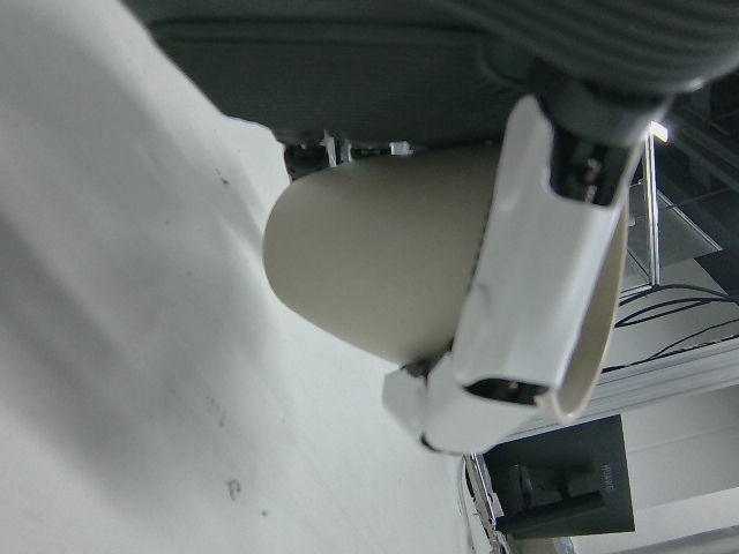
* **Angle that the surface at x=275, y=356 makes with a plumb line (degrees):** 90 degrees
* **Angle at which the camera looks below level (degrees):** 10 degrees
